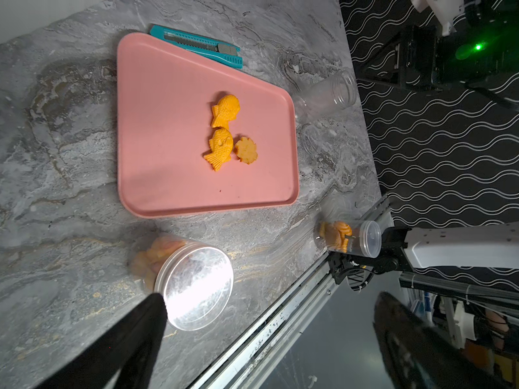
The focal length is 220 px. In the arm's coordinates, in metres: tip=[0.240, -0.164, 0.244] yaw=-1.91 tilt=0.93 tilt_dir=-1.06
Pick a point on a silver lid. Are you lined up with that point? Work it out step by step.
Silver lid: at (195, 276)
Spot straight below the gripper: (185, 271)
Offset right in the picture ≈ 0.009 m
Offset up in the picture ≈ -0.004 m
Picture right, in the arm's axes = (cos(yaw), sin(yaw)) = (cos(-1.91), sin(-1.91)) = (-0.333, -0.943)
Picture up, in the arm's axes = (-sin(yaw), cos(yaw)) = (0.943, -0.333)
Move = offset right × picture right + offset up × picture up = 0.009 × (-0.333, -0.943) + (-0.004) × (0.943, -0.333) = (-0.007, -0.007) m
Target = tip + move = (0.240, -0.164) + (-0.007, -0.007) = (0.233, -0.171) m
Distance to move = √((-0.007)² + (-0.007)²) = 0.010 m
Lined up (within 0.02 m)? 0.010 < 0.02, so yes
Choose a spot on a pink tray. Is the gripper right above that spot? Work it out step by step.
Pink tray: at (171, 83)
Spot straight below the gripper: (185, 271)
Offset right in the picture ≈ 0.011 m (as if seen from straight overhead; perspective puts the point's pixel left of the landing spot)
Offset up in the picture ≈ 0.216 m
Picture right, in the arm's axes = (cos(yaw), sin(yaw)) = (cos(-1.91), sin(-1.91)) = (-0.333, -0.943)
Picture up, in the arm's axes = (-sin(yaw), cos(yaw)) = (0.943, -0.333)
Move = offset right × picture right + offset up × picture up = 0.011 × (-0.333, -0.943) + 0.216 × (0.943, -0.333) = (0.200, -0.082) m
Target = tip + move = (0.240, -0.164) + (0.200, -0.082) = (0.440, -0.246) m
Distance to move = √(0.200² + (-0.082)²) = 0.216 m
Lined up (within 0.02 m)? 0.216 ≥ 0.02, so no
